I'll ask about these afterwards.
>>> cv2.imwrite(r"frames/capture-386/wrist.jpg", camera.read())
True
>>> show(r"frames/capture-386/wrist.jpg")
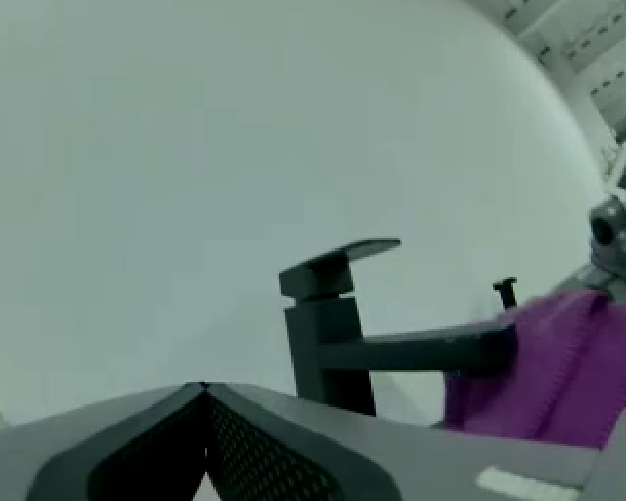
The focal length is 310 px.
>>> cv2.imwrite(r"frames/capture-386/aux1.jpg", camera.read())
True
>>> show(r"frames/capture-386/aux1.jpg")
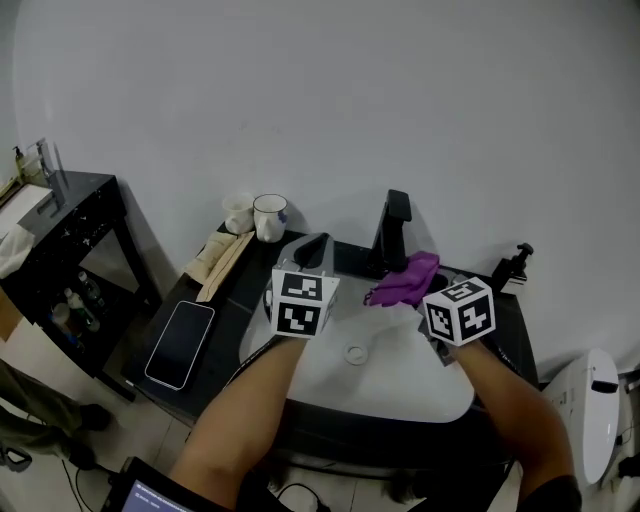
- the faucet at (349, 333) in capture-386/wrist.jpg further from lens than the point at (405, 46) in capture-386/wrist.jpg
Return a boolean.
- false
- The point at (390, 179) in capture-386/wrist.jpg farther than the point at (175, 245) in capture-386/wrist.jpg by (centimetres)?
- approx. 19.7 cm
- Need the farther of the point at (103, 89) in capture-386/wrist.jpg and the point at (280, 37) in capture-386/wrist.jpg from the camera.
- the point at (280, 37) in capture-386/wrist.jpg
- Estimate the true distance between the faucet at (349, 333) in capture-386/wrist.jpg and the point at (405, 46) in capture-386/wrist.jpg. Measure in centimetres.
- approx. 70.7 cm
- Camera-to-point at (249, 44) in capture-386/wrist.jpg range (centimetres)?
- approx. 38.0 cm
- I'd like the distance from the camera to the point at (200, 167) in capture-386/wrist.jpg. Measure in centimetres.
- approx. 27.7 cm
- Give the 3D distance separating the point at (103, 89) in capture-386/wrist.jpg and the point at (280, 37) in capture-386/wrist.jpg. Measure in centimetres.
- approx. 29.4 cm
